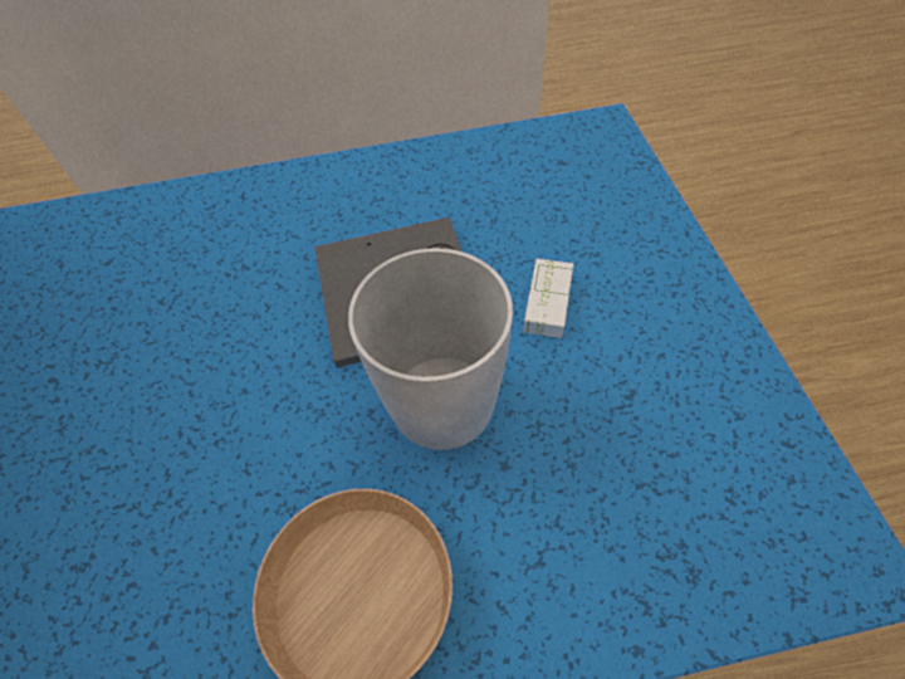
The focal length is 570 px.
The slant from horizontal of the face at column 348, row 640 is 0°.
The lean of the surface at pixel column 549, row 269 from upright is 90°.
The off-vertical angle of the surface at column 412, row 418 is 5°.
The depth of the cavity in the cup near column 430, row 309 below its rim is 11.4 cm.
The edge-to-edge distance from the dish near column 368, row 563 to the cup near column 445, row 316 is 4.3 cm.
